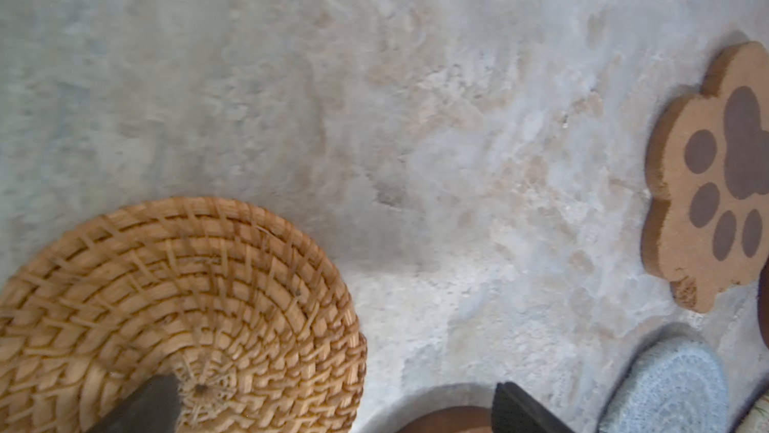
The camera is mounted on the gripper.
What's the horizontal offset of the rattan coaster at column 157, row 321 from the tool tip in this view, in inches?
1.9 inches to the left.

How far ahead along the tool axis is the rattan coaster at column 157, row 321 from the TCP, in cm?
Approximately 0.9 centimetres.

